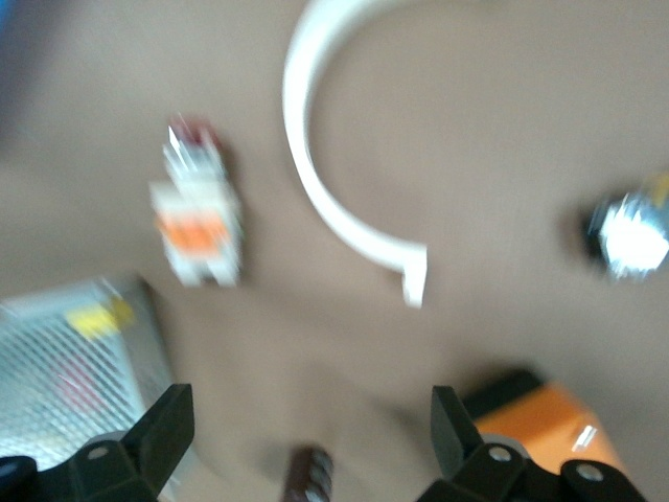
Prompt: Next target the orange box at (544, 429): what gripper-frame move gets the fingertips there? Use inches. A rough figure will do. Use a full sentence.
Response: The move is 4 inches right, 1 inch down and 1 inch forward.

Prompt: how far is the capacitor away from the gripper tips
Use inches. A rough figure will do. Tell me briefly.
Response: 3 inches.

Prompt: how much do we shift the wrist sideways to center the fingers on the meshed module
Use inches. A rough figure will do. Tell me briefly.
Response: I'd say 5 inches left.

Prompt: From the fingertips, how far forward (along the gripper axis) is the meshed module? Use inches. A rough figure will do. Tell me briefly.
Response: About 2 inches along the axis.

